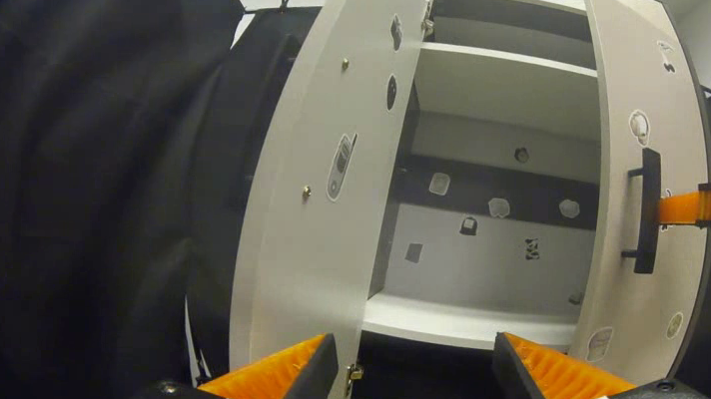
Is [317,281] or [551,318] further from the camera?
[551,318]

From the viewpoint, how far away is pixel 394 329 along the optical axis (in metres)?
0.38

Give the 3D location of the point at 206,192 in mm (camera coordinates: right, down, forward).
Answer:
(-441, -19, 866)

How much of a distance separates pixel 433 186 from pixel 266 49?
805mm

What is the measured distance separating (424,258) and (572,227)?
1.107ft

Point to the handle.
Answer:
(646, 210)

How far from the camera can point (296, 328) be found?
0.625 feet

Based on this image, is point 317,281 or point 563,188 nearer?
point 317,281

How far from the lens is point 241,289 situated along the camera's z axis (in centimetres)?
14.5

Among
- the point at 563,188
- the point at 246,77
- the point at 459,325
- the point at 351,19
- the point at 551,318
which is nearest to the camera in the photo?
the point at 351,19

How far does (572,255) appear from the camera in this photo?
56.7cm

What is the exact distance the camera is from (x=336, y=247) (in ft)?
0.81

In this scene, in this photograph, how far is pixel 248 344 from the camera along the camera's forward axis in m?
0.14

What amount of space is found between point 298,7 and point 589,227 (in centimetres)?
130.3

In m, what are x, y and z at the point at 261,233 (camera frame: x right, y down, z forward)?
(-0.046, 0.019, 0.149)

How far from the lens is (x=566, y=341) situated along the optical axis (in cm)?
34.0

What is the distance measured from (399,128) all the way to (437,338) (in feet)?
1.03

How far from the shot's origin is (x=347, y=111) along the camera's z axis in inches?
8.77
